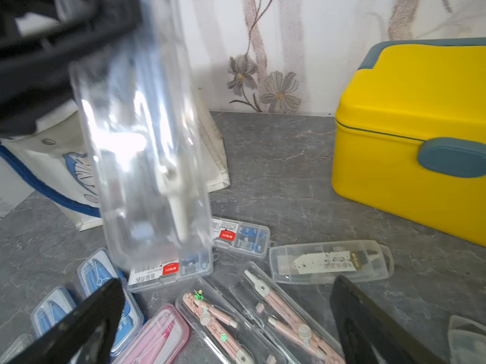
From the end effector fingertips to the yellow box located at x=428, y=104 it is 0.235 meters.
